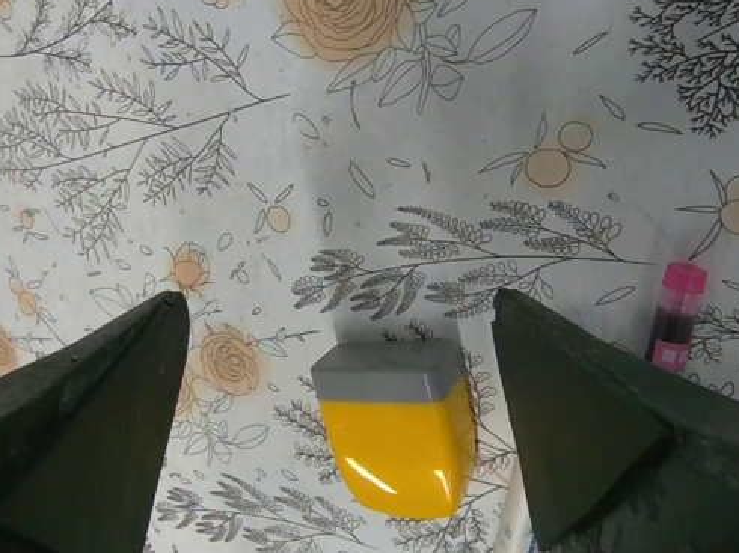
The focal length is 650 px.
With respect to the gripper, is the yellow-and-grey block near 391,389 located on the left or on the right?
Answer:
The yellow-and-grey block near 391,389? right.
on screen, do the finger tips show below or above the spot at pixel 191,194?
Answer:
The finger tips appear below the spot at pixel 191,194 in the picture.
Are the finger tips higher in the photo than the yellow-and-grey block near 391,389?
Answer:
Yes.
